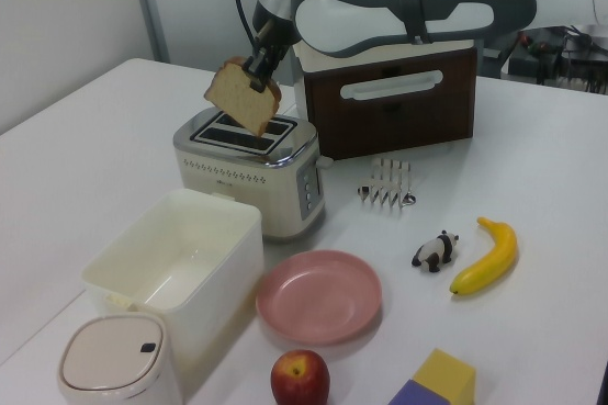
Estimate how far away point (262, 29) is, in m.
0.885
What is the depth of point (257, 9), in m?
0.883
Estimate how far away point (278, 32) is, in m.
0.877
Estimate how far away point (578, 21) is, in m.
0.652
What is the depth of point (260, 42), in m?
0.901
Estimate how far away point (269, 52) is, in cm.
90.6
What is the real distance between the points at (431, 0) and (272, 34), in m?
0.288
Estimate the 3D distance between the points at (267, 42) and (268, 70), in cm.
7.2
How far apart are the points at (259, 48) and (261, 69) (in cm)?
2.8
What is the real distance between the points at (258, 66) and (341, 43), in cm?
23.0
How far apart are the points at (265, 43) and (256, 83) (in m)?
0.106
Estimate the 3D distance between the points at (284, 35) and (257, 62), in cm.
5.7
